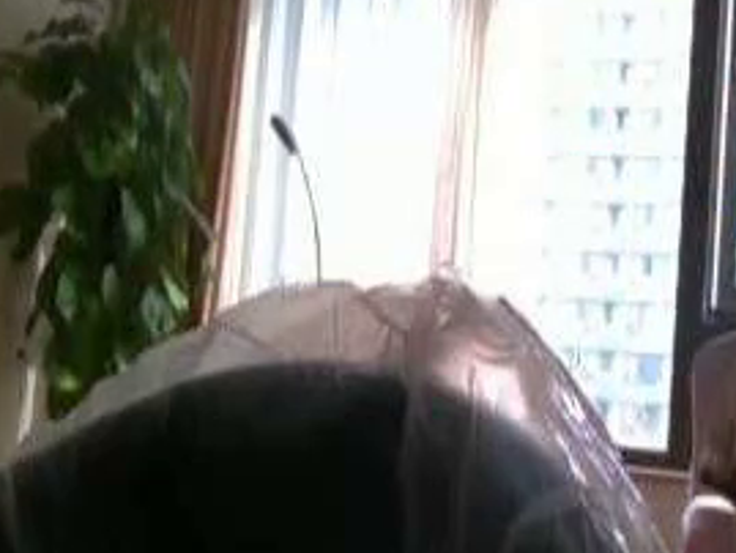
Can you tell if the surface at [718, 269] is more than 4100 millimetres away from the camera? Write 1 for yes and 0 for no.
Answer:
0
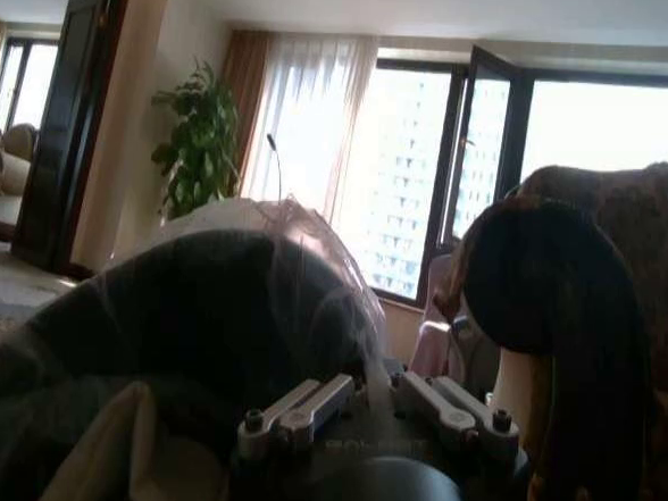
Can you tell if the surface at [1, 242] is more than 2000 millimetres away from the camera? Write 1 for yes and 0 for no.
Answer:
1
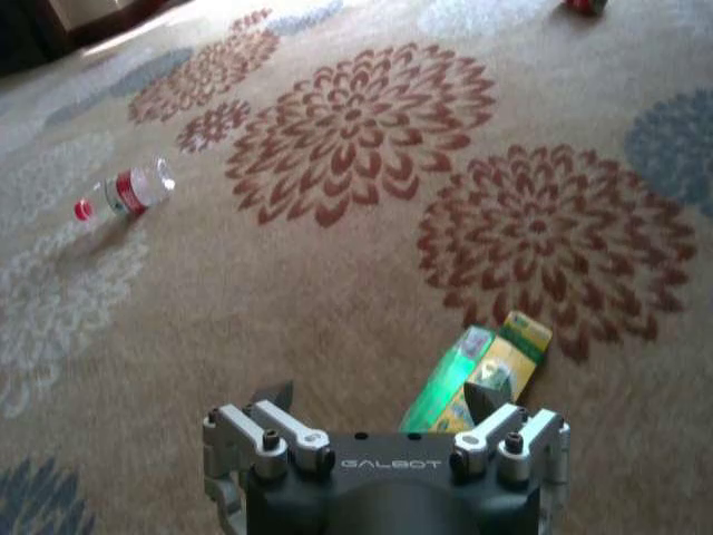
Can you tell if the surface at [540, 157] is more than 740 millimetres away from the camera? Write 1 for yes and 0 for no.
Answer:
0
